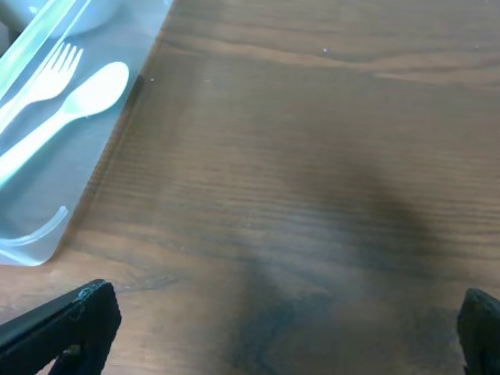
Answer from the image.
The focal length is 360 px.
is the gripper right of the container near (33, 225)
yes

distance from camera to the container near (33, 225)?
205 millimetres

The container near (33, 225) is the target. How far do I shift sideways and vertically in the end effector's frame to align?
left: 145 millimetres, down: 36 millimetres

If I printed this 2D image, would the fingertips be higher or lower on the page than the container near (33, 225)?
lower

